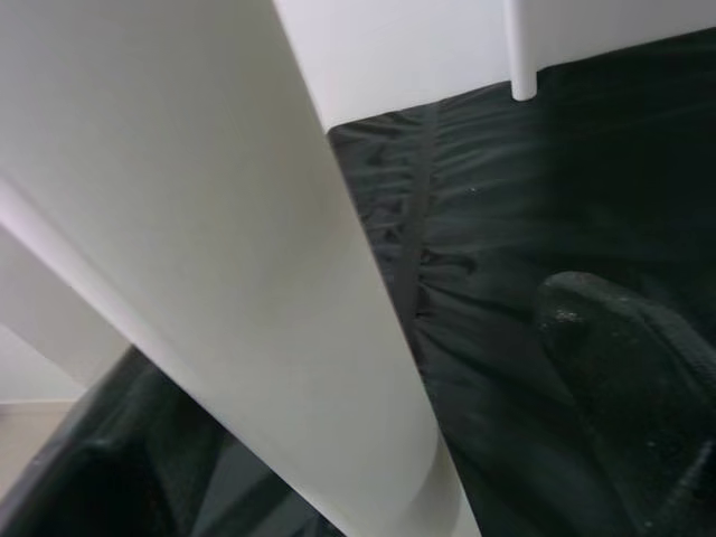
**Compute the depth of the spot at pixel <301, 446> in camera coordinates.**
67 mm.

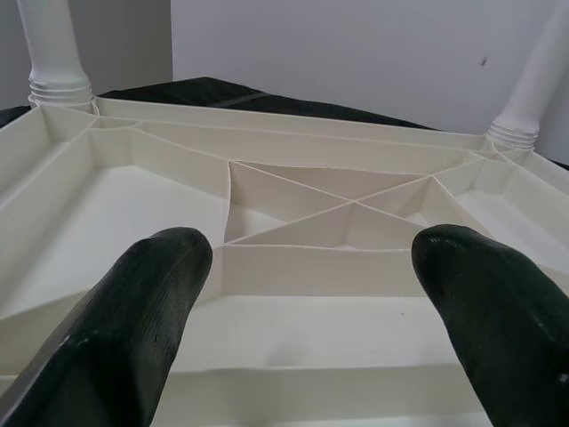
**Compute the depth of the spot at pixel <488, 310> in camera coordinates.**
72 mm.

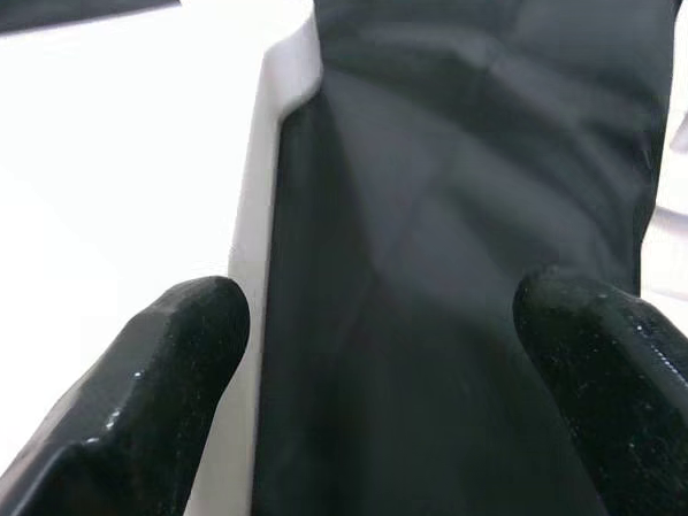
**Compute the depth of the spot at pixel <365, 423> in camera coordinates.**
128 mm.

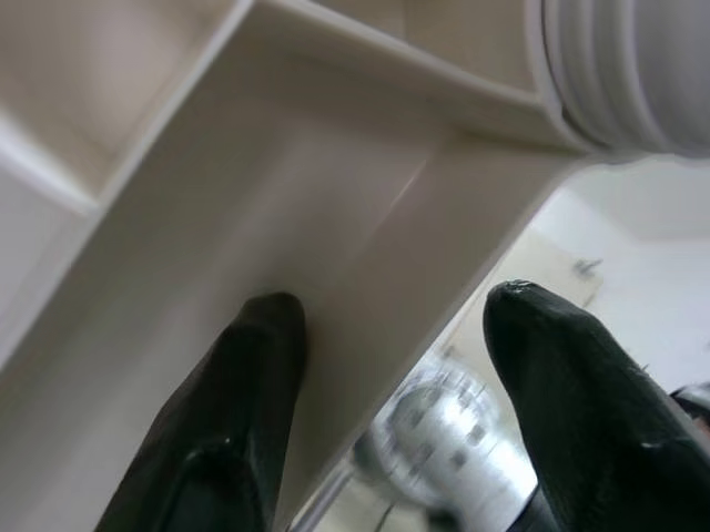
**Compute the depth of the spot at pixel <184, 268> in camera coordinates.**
96 mm.

